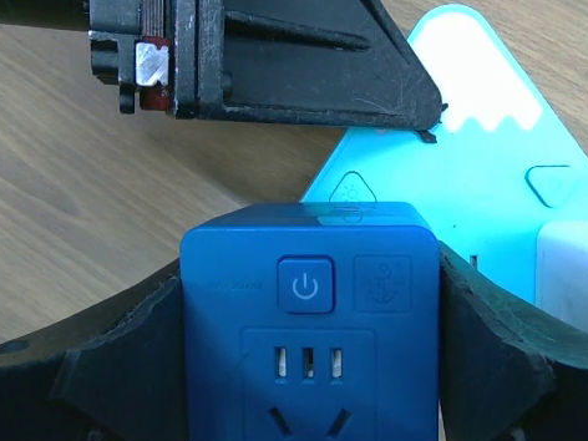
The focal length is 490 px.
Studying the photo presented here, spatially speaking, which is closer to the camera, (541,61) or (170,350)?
(170,350)

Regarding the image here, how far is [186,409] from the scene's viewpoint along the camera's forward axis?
0.399 ft

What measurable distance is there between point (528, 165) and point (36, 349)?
0.504ft

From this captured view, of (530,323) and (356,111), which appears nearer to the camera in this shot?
(530,323)

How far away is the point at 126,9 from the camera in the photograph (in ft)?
0.309

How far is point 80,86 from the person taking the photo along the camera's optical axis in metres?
0.220

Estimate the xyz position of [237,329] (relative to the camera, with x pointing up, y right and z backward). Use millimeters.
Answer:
(-24, -12, -113)

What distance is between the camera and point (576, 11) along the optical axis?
178 mm

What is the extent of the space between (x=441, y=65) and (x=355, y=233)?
8.5 cm

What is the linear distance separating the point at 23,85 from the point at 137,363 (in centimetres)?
18.2

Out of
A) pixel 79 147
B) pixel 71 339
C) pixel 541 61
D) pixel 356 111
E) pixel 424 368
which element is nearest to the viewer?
pixel 71 339

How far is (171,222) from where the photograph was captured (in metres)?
0.209

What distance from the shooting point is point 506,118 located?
164mm

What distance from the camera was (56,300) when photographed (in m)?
0.218

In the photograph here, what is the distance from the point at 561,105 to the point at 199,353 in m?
0.158

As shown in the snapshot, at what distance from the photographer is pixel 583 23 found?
178mm

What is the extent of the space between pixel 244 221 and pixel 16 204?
14.7cm

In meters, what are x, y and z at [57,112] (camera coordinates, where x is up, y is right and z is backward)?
(0.047, -0.103, -0.221)

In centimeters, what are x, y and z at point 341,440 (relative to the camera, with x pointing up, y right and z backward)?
(-4.8, 1.1, -11.0)

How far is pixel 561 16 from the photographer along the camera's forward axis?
0.179m

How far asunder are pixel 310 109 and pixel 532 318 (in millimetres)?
69

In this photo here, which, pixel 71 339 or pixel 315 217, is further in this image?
pixel 315 217

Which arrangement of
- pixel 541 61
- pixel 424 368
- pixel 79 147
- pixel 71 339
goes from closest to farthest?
1. pixel 71 339
2. pixel 424 368
3. pixel 541 61
4. pixel 79 147
